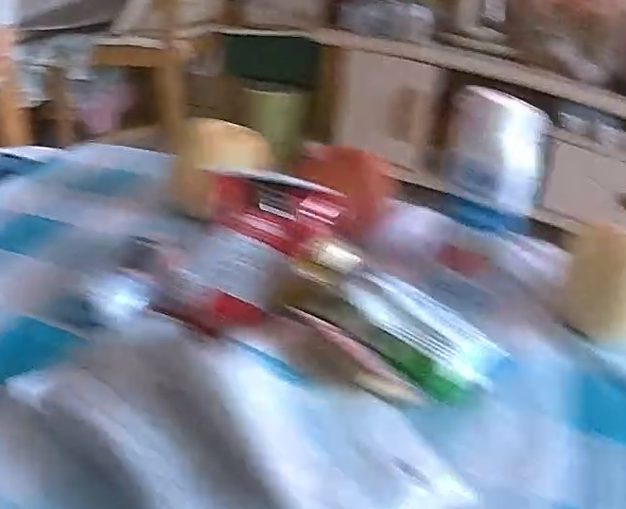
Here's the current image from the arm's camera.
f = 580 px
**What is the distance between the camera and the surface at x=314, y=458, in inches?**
I'd say 8.8 in.

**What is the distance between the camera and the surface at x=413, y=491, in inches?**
I'd say 9.1 in.

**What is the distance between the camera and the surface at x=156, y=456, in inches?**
I'd say 8.6 in.

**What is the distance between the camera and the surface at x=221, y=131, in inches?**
I'd say 17.2 in.

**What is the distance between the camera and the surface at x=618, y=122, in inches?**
I'd say 50.8 in.

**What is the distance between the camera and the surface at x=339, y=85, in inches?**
I'd say 59.2 in.

